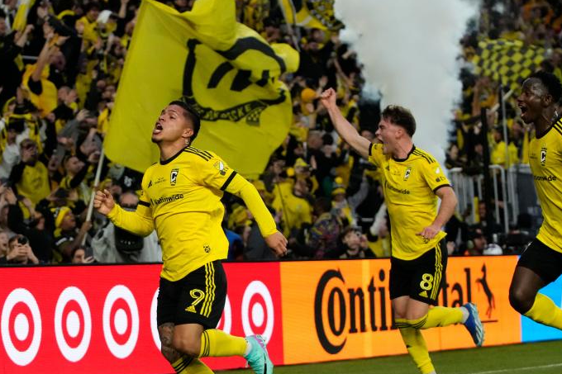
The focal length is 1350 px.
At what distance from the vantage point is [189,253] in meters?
9.31

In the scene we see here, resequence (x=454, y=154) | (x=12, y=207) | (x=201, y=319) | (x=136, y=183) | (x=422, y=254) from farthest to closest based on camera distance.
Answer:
(x=454, y=154)
(x=136, y=183)
(x=12, y=207)
(x=422, y=254)
(x=201, y=319)

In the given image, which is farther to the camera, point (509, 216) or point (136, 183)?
point (509, 216)

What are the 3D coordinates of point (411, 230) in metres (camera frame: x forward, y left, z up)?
(12.12, -1.17, -0.39)

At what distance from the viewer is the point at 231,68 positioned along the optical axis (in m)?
18.3

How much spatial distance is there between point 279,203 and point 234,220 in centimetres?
74

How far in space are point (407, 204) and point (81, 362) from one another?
4.42 meters

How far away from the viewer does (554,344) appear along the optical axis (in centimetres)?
2029

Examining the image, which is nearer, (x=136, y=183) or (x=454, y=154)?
(x=136, y=183)

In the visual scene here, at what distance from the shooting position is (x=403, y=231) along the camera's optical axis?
479 inches

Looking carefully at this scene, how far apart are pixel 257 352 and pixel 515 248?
41.7 feet

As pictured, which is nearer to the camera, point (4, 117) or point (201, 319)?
point (201, 319)

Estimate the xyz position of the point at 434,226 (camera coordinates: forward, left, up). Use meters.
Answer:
(11.13, -1.25, -0.32)

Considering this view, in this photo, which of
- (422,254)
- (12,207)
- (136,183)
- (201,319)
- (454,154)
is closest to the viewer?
(201,319)

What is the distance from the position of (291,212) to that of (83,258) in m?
4.57

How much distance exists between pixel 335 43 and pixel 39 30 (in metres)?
7.88

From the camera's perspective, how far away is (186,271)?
9.31 m

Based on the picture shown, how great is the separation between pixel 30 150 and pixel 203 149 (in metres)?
2.33

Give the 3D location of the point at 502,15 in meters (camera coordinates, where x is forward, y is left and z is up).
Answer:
(32.24, -5.26, 4.07)

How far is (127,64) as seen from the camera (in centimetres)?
1685

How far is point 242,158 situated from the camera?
723 inches

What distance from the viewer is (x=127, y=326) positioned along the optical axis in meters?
15.1

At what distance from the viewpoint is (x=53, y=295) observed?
47.2 ft
